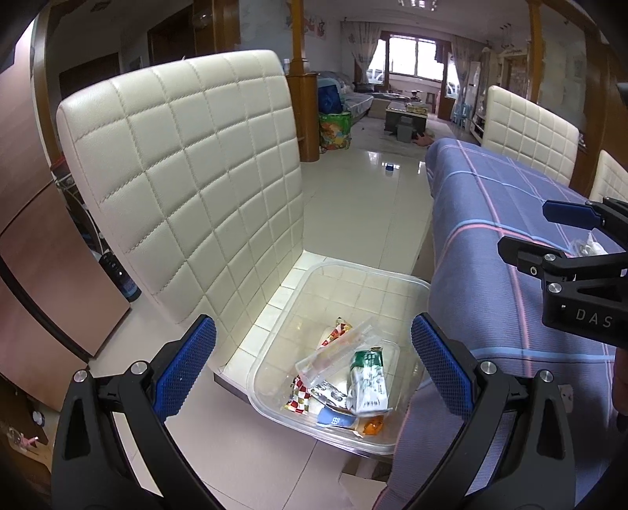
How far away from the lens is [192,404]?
0.699 meters

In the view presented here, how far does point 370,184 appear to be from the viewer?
1.874 m

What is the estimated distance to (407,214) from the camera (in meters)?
1.571

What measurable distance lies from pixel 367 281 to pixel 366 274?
0.016 m

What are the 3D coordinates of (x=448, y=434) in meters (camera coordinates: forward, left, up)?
(0.108, -0.091, -0.122)

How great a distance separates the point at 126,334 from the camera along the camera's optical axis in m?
0.906

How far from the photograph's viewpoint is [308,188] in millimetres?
1837

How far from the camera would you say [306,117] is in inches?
75.76

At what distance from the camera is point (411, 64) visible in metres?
4.021

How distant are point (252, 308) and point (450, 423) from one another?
420 millimetres

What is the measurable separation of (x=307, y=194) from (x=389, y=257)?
31.70 inches

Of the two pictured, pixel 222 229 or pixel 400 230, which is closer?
pixel 222 229

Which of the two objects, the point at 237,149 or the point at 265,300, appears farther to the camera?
the point at 265,300

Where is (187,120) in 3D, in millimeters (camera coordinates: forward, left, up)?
(233, 152, 159)

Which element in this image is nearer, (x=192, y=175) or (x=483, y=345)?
(x=483, y=345)

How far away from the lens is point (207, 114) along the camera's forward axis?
258 millimetres

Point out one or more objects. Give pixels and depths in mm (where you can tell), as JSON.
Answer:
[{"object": "clear plastic bin", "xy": [274, 355]}, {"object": "green-and-white milk carton", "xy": [368, 383], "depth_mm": 325}, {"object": "orange scrap", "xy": [373, 426], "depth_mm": 306}, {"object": "clear plastic tray", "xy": [334, 359]}, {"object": "blue packet", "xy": [337, 420], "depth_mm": 321}, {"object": "red-and-yellow checkered wrapper", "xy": [298, 394], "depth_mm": 349}]

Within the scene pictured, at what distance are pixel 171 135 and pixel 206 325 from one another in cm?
23.2
